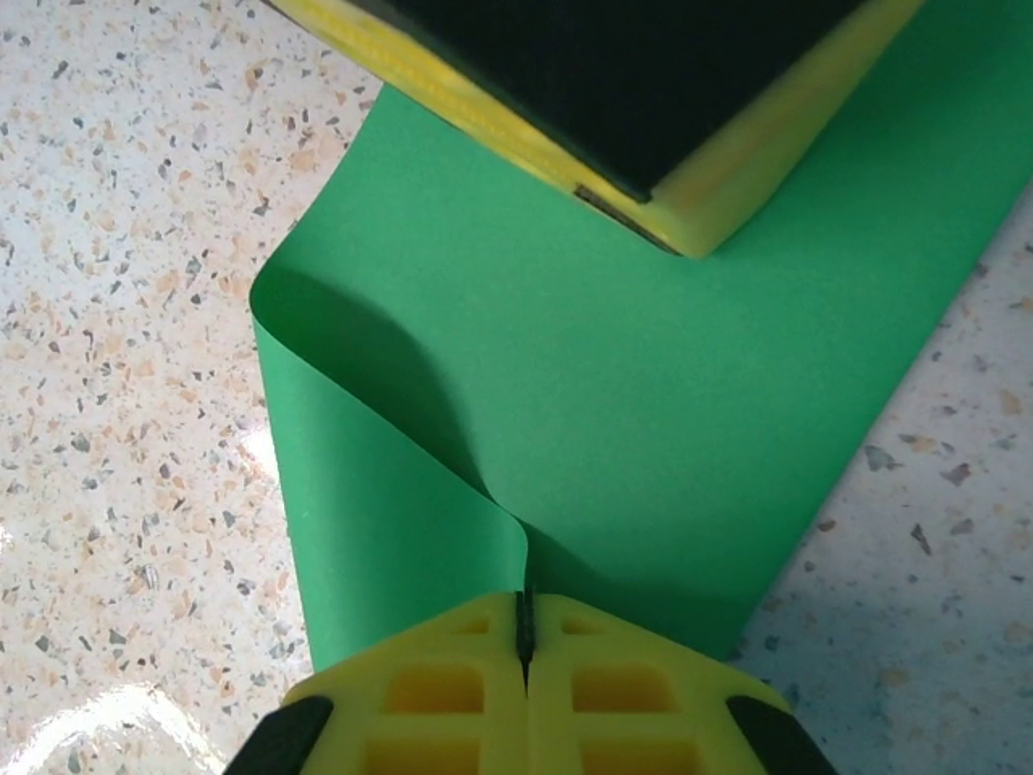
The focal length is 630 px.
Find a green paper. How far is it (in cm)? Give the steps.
Pixel: (481, 354)
Edge pixels: (272, 419), (945, 307)
Size in pixels = sqrt((945 - 272)^2 + (419 - 307)^2) = 682 px
Physical size: about 10.4 cm
Depth = focal length * physical size / size in pixels = 630 * 10.4 / 682 = 9.6 cm
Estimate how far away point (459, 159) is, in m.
0.105
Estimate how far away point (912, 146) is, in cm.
8.7
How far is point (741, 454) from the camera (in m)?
0.091
